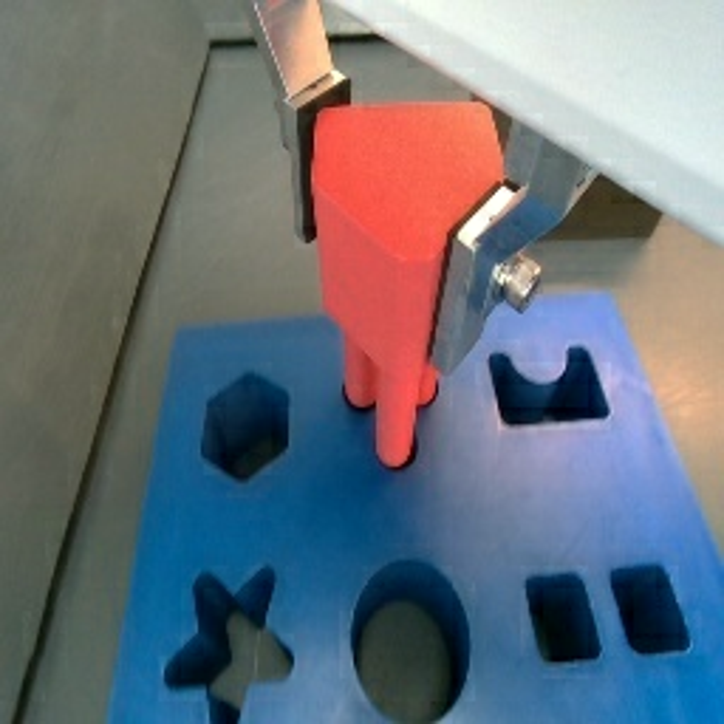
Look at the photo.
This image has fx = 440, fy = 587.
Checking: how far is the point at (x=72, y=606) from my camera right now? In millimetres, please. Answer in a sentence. Seen from the camera, the point at (x=72, y=606) lies at a depth of 219 mm.
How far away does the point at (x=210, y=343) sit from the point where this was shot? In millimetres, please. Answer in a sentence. The point at (x=210, y=343) sits 225 mm from the camera.
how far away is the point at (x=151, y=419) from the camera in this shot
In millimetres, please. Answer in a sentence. The point at (x=151, y=419) has a depth from the camera of 266 mm.
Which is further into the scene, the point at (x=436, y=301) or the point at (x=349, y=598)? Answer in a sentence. Out of the point at (x=436, y=301) and the point at (x=349, y=598), the one further from the camera is the point at (x=349, y=598).
